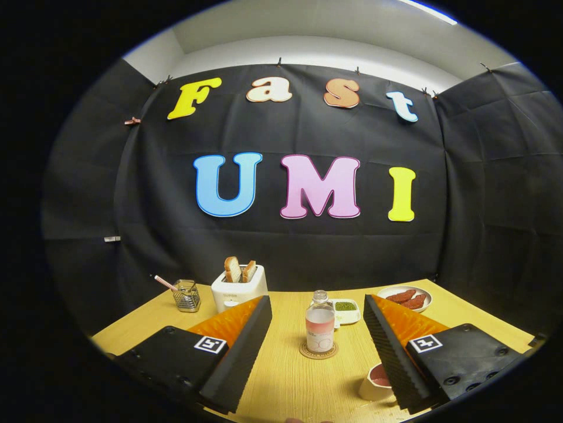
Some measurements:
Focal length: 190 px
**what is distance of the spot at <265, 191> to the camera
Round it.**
approx. 77 centimetres

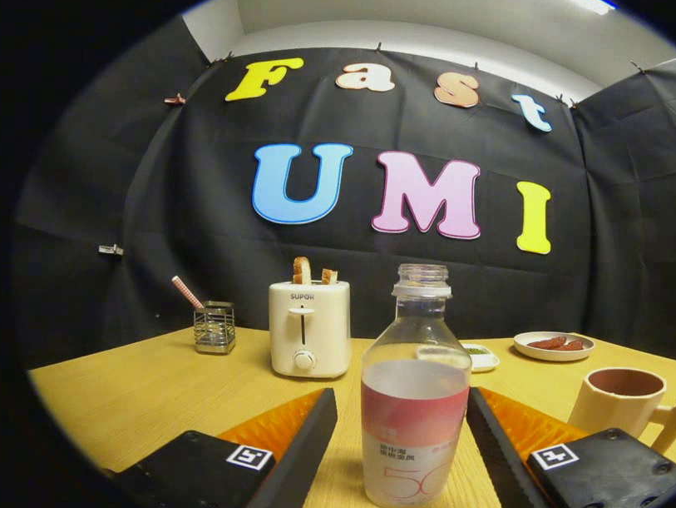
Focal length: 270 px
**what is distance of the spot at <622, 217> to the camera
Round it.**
approx. 64 centimetres

